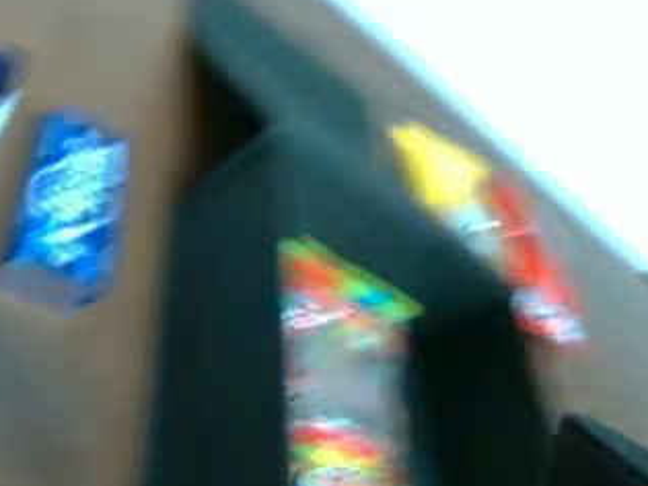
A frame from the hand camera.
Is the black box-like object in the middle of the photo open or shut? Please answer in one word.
Open
Pixel (387, 414) and pixel (108, 326): which one is nearer to the camera?
Pixel (108, 326) is closer to the camera.
Check which of pixel (344, 340) and pixel (461, 184) is farther from the camera.
The more distant is pixel (461, 184).
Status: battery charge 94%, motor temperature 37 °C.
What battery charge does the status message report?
The reported battery charge is 94%.
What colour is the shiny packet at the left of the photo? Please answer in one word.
Blue
Of the spot @ (239, 359) and pixel (482, 478), which one is farther from the camera?
Pixel (482, 478) sits farther back.
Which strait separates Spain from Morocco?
The Strait of Gibraltar
Pixel (81, 194) and pixel (521, 431): which one is nearer to the camera?
The closer one is pixel (81, 194).
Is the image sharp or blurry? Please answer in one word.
Blurry
